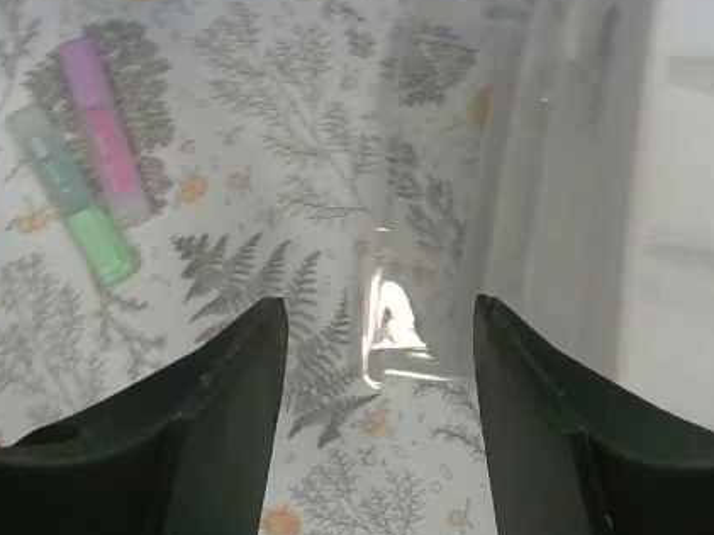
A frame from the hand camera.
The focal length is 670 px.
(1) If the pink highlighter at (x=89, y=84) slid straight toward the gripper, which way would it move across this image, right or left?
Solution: Right.
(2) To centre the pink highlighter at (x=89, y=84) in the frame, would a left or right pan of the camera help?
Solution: Left.
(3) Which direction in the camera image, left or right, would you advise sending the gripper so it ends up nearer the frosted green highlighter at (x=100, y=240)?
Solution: Left.
